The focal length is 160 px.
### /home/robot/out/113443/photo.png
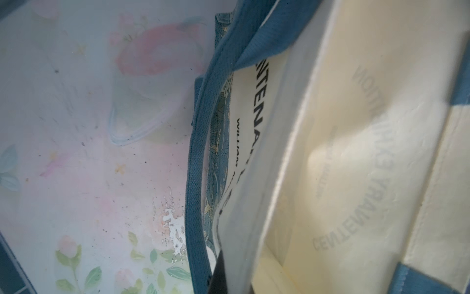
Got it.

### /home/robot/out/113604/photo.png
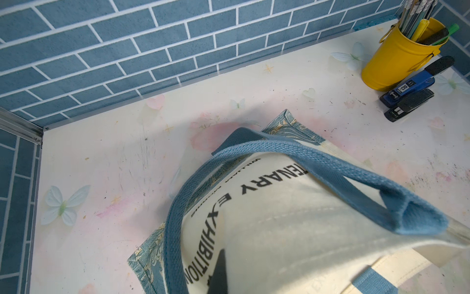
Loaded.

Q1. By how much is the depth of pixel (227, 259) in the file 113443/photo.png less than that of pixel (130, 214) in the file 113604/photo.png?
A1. 28.1 centimetres

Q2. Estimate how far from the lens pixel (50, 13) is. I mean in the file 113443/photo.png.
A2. around 30.6 centimetres

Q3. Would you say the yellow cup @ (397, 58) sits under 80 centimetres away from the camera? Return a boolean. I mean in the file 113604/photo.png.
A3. true

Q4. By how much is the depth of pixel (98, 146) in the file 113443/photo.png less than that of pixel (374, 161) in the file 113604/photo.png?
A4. 5.5 centimetres

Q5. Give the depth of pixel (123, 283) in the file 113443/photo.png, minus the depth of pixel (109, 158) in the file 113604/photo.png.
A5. -6.8 centimetres

